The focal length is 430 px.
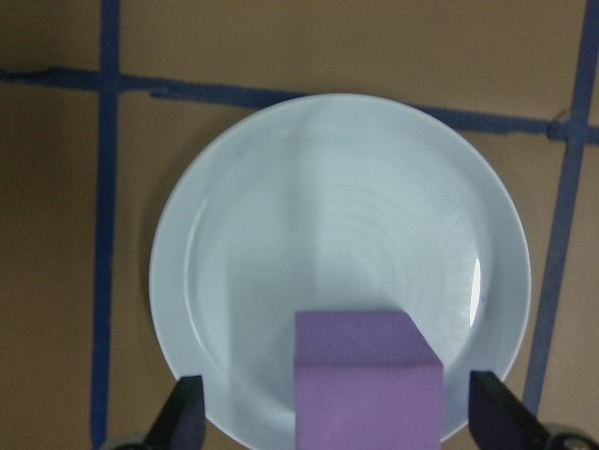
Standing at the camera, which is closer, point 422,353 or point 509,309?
point 422,353

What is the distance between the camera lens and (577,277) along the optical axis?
9.32 inches

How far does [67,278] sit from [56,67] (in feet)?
0.362

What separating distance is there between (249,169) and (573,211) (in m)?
0.174

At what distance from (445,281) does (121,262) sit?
17.5 cm

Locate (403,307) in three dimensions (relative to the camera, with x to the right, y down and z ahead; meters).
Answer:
(0.055, 0.045, 0.235)

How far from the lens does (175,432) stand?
114mm

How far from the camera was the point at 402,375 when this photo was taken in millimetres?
179

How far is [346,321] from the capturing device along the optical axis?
0.223m

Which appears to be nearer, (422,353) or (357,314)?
(422,353)

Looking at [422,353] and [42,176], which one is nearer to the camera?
[422,353]

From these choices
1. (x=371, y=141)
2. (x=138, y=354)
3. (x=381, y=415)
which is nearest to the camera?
(x=381, y=415)

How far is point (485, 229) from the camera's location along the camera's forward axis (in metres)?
0.224

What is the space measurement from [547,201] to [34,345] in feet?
0.958

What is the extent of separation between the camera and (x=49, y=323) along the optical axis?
9.41 inches

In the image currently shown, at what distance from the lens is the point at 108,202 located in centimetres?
22.9

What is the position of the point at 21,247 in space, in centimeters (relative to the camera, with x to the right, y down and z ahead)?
(-15.2, 1.2, 23.3)

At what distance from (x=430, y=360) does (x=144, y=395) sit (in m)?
0.161

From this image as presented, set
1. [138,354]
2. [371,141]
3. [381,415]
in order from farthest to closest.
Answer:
[138,354], [371,141], [381,415]

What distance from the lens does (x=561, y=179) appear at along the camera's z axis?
229mm

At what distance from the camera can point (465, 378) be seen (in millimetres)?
235

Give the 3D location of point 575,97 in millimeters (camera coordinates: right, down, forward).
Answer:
(140, -65, 223)

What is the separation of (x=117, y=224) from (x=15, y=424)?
0.133 m
